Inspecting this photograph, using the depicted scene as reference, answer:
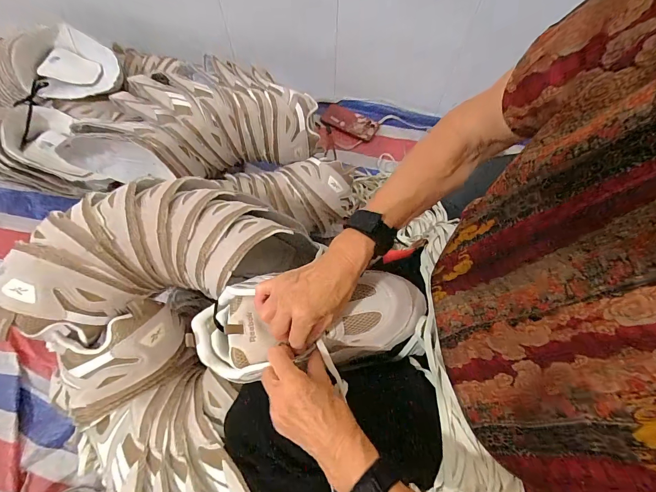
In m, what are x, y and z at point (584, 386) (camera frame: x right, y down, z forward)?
(0.161, 0.088, 0.207)

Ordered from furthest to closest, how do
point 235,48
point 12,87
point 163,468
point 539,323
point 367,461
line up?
point 235,48
point 12,87
point 163,468
point 367,461
point 539,323

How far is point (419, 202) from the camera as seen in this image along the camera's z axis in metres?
0.35

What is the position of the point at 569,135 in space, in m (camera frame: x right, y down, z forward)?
(0.160, -0.073, 0.217)

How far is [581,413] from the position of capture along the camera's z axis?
0.20 m

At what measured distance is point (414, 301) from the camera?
1.322 ft

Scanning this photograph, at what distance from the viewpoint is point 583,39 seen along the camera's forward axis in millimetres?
214

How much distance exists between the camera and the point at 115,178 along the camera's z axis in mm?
712

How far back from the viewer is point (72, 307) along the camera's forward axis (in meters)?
0.37

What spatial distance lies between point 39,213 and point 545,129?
3.521 feet

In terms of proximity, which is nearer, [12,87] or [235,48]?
[12,87]

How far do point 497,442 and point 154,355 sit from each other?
1.296 ft

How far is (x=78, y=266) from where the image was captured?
0.38m

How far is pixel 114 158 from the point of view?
675 mm

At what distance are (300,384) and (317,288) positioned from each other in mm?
92

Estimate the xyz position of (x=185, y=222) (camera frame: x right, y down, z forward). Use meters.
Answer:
(-0.186, -0.030, 0.427)

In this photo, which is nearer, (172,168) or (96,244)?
(96,244)

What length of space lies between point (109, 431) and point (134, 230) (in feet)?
0.84

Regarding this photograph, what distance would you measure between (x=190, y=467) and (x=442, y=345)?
346 millimetres

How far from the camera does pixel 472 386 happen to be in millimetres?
327

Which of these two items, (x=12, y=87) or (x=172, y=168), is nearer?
(x=172, y=168)

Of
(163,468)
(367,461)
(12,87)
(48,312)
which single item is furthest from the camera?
(12,87)

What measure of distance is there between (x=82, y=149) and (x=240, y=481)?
0.65 meters
